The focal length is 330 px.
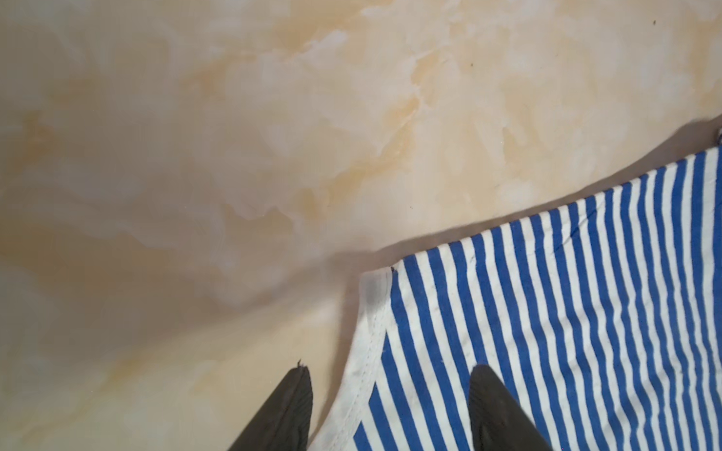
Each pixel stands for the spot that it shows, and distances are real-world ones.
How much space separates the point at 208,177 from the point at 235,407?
82mm

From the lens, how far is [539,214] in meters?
0.141

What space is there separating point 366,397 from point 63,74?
0.150 metres

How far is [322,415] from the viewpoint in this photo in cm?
13.9

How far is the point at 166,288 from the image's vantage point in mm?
122

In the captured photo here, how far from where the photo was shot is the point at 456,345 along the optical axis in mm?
144

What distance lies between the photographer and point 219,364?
129mm

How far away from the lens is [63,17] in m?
0.105

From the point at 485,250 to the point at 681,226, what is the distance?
113 millimetres

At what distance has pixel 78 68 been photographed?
0.108 metres

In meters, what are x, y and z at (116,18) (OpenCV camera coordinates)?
(-0.078, -0.062, 0.107)

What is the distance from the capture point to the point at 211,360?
0.420 feet

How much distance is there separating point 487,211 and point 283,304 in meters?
0.091

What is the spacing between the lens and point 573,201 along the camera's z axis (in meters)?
0.145

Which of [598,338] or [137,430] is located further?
[598,338]

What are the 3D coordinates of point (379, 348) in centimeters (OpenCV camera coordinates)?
(0.8, 4.7, 13.7)

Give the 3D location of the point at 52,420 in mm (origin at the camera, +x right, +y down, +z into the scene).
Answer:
(-103, 61, 122)

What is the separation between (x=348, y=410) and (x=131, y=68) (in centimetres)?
14.2

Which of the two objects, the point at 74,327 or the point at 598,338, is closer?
the point at 74,327

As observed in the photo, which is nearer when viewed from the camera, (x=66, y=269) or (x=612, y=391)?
(x=66, y=269)

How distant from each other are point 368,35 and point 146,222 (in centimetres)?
10.0
